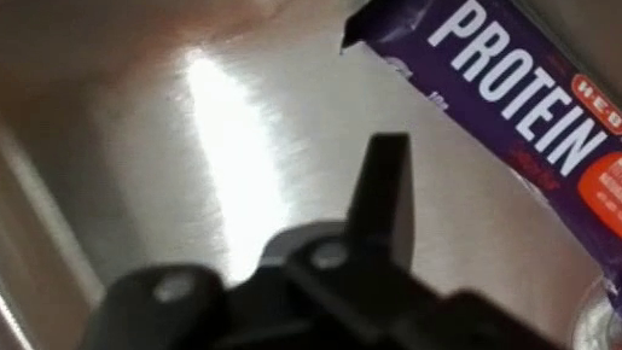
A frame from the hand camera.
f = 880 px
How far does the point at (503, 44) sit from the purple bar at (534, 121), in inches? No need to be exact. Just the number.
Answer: 1
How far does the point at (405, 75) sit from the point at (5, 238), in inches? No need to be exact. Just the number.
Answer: 5
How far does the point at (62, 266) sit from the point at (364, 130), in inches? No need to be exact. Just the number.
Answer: 4
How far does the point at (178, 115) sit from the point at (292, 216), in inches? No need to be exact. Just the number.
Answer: 2
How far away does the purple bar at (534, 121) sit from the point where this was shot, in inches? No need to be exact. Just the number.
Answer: 9
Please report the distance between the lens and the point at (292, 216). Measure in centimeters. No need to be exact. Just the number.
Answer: 28
